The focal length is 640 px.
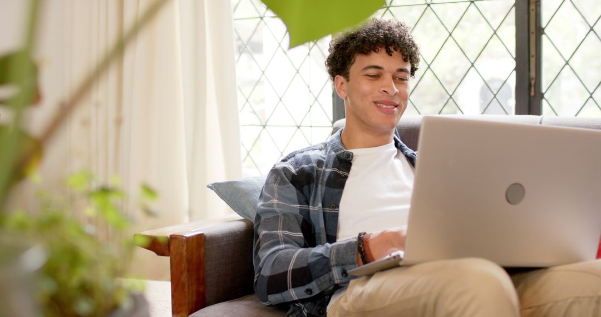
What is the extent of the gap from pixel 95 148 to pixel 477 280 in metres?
2.32

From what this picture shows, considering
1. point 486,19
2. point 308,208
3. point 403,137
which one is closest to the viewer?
point 308,208

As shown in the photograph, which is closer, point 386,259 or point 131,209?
point 386,259

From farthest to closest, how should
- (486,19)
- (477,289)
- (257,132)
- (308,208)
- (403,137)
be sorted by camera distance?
(257,132), (486,19), (403,137), (308,208), (477,289)

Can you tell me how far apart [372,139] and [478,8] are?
1.08 meters

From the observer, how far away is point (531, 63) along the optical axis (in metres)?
2.51

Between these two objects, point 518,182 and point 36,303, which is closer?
point 36,303

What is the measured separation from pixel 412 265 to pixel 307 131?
1.93 metres

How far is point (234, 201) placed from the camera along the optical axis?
183 centimetres

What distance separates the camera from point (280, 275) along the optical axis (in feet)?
4.89

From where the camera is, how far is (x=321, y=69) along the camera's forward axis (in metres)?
3.01

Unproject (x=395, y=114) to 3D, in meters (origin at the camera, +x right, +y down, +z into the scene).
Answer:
(0.28, -0.13, 1.86)

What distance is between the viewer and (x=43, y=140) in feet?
0.70

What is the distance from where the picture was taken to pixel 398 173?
5.93ft

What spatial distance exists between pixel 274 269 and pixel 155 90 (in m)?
1.78

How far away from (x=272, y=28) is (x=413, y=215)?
2149mm

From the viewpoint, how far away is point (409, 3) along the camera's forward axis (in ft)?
9.12

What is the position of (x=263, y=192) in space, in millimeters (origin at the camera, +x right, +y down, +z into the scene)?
(-100, 91, 1718)

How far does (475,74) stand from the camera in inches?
105

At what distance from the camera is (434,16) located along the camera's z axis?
2740 millimetres

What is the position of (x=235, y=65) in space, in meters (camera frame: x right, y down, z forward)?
(-0.30, -0.43, 2.96)

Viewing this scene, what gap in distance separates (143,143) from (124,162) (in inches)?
5.2

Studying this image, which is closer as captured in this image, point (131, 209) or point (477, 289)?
point (477, 289)
